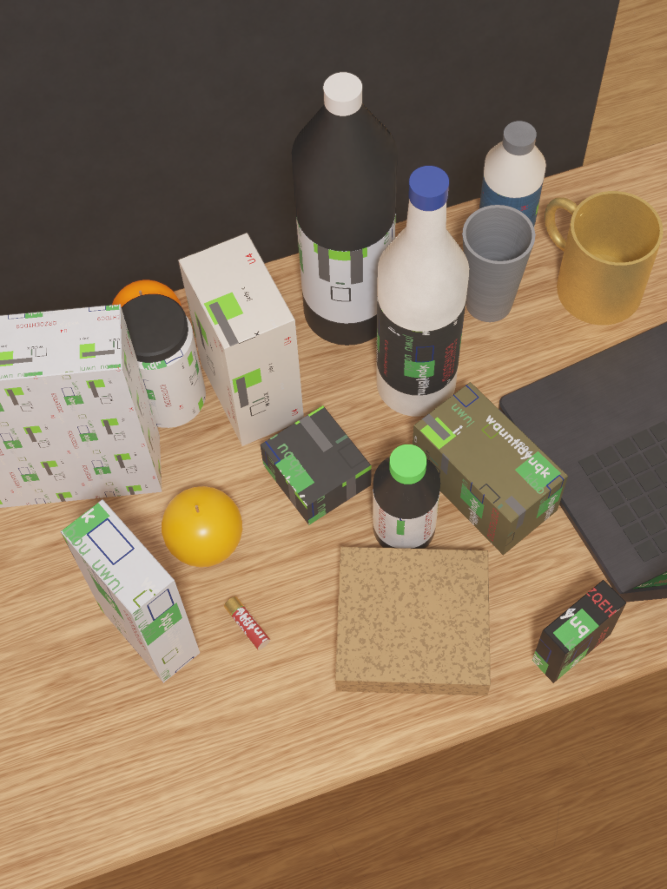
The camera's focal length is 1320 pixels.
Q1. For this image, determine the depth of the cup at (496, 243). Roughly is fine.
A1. 126 centimetres

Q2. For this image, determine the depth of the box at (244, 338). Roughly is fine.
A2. 108 centimetres

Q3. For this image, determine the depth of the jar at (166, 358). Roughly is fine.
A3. 114 centimetres

